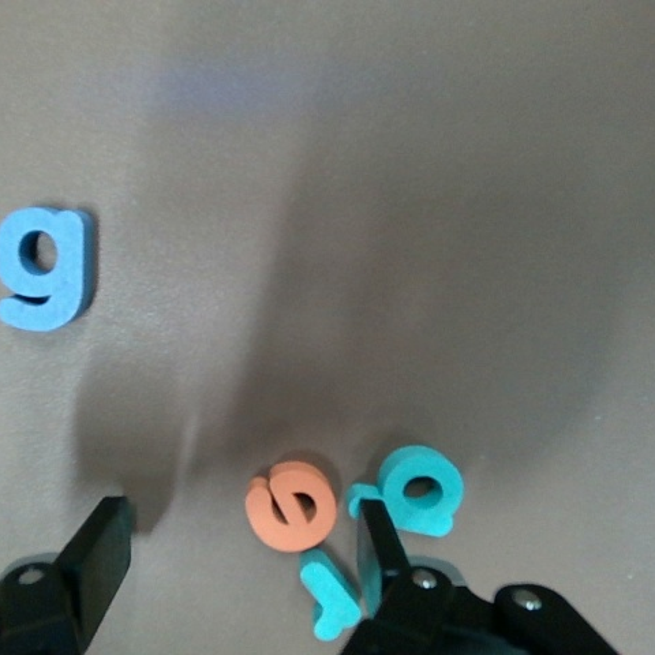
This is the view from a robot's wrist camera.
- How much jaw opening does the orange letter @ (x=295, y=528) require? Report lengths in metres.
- 0.026 m
